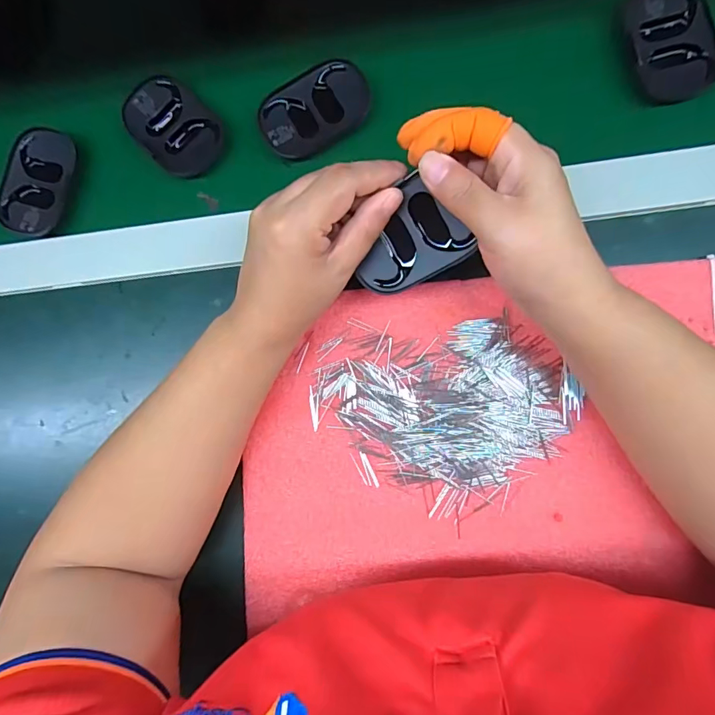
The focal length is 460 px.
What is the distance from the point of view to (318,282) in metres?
0.278

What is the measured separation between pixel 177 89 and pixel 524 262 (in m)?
0.309

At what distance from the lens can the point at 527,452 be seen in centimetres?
32.0

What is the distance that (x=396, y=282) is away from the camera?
29.7 cm

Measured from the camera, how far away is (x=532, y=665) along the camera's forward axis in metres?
0.204

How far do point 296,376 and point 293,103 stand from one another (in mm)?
213

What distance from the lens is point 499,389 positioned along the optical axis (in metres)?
0.325

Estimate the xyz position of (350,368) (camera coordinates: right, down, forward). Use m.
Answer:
(-0.005, 0.008, 0.336)

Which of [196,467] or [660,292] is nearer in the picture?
[196,467]

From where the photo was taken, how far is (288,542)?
0.331m

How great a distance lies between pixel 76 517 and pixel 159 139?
0.928ft

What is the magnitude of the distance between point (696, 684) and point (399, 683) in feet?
0.384

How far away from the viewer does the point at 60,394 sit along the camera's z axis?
363mm

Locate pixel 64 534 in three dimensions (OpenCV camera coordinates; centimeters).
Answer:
(-18.0, 10.9, 28.1)

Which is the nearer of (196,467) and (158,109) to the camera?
(196,467)

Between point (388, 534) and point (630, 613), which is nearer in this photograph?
point (630, 613)

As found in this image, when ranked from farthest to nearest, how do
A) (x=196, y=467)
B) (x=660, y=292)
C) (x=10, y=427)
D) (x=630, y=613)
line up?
(x=10, y=427) > (x=660, y=292) > (x=196, y=467) > (x=630, y=613)

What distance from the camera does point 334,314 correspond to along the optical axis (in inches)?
13.42

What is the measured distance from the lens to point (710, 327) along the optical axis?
0.316m

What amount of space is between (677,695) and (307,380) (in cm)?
25.3

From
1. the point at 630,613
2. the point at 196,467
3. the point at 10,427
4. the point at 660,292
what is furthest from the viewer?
the point at 10,427

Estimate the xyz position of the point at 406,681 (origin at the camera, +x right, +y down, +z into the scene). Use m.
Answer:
(0.022, 0.147, 0.208)

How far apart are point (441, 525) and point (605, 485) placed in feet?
0.378
